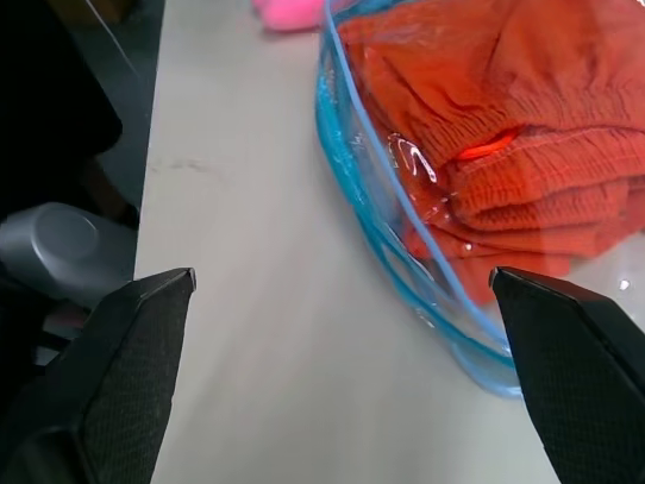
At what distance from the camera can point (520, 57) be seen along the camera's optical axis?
0.775 ft

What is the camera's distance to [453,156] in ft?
0.708

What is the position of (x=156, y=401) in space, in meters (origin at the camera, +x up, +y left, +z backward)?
(-0.026, 0.027, -0.077)

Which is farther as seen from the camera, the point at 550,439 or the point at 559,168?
the point at 559,168

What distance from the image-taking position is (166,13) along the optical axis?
16.18 inches

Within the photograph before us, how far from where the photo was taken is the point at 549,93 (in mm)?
223

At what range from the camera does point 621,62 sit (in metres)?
0.230

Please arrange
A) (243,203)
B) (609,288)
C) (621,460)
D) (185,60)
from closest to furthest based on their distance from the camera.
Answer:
(621,460)
(609,288)
(243,203)
(185,60)

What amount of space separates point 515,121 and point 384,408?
0.458ft

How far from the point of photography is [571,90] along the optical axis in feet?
0.732

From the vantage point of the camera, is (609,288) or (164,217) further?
(164,217)

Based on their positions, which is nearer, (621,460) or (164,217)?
(621,460)

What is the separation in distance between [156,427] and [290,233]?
0.177 meters

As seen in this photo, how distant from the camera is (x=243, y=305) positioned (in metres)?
0.232

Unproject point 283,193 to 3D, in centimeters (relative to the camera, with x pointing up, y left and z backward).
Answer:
(2.8, 2.2, -26.7)

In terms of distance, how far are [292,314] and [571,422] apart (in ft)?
0.521

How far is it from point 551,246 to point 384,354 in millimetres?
85

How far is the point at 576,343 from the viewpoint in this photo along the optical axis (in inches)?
2.90

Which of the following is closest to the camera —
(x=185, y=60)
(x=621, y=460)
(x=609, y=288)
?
(x=621, y=460)

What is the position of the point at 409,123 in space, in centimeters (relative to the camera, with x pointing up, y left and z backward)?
(5.8, -4.2, -23.1)

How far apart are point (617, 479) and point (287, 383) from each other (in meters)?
0.154

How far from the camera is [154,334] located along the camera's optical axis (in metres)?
0.078

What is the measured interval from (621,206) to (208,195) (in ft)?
0.685
